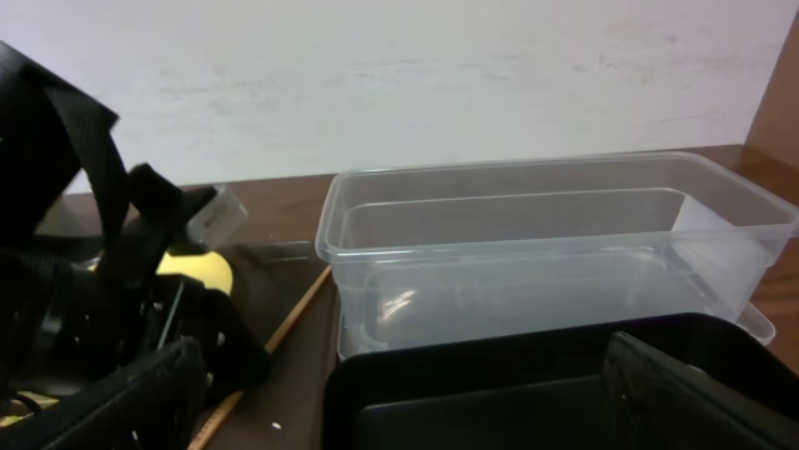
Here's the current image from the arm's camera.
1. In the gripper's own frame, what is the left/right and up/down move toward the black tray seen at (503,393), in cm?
Right: 7.1 centimeters, down: 14.4 centimeters.
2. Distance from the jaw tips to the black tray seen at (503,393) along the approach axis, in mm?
128 millimeters.
